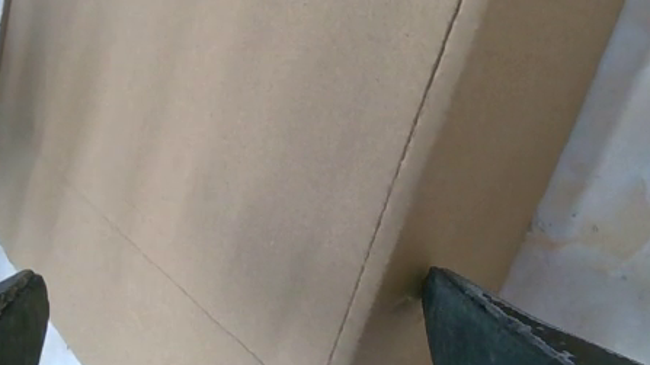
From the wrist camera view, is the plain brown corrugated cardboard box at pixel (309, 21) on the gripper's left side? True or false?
False.
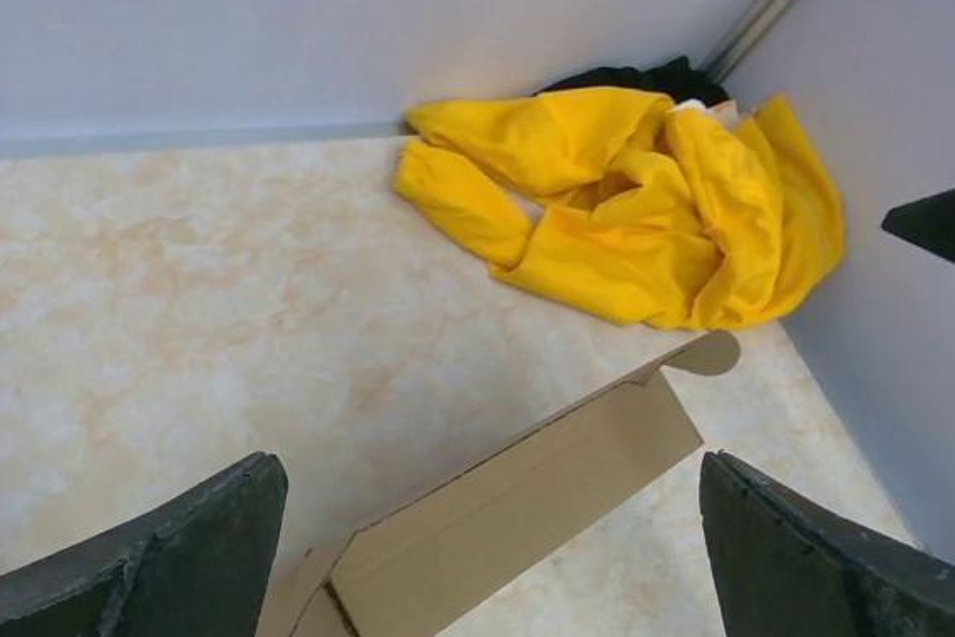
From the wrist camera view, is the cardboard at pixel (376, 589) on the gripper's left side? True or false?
True.
